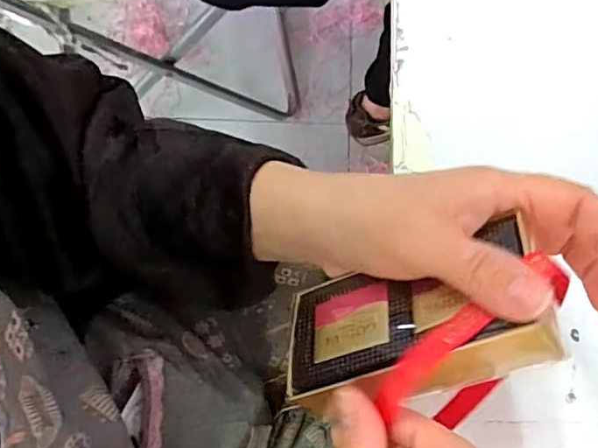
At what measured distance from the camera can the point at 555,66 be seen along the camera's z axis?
1.227 ft

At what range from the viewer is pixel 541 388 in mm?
313

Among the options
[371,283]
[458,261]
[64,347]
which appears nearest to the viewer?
[458,261]

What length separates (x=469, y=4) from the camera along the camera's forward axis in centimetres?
38.9

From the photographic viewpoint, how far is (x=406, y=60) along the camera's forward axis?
1.250 feet

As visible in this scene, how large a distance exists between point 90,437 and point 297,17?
1097 mm

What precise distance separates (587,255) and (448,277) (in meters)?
0.08

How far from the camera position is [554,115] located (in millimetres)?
365

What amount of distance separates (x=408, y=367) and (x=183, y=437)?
213mm

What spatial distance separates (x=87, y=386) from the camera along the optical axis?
34.4 centimetres

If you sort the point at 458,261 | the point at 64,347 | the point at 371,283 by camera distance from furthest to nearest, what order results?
the point at 64,347 → the point at 371,283 → the point at 458,261

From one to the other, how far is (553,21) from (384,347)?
277mm

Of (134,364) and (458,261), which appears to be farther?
(134,364)

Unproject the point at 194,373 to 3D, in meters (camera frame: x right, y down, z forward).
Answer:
(-0.068, 0.101, 0.387)

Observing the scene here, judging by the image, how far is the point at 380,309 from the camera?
24.1cm

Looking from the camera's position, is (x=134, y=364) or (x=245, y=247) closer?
(x=245, y=247)

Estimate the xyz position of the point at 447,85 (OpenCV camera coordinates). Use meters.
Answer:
(0.098, -0.090, 0.375)

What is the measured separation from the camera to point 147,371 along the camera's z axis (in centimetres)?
36.2

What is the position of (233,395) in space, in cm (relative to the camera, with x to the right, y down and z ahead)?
(-4.5, 12.2, 40.3)

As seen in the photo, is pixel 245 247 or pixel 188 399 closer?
pixel 245 247

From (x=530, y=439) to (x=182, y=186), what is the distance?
0.24 meters

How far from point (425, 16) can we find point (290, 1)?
1.214 feet

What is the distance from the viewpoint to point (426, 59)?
0.38m
